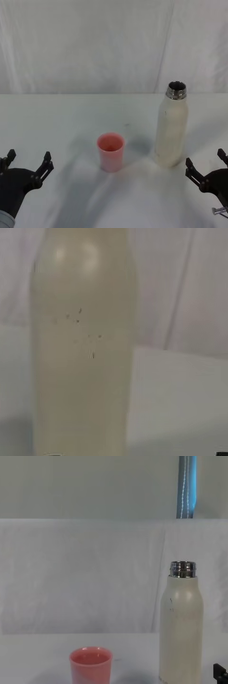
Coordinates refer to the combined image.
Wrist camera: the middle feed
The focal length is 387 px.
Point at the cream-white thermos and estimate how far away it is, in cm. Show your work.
Location: (82, 349)
Edge pixels: (31, 339), (133, 339)
Size in pixels = 133 - 31 = 102 px
True size ≈ 6.3 cm
Distance = focal length * true size / size in pixels = 387 * 6.3 / 102 = 23.9 cm
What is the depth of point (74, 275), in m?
0.207
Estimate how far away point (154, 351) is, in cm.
55.3
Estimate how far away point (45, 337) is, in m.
0.223
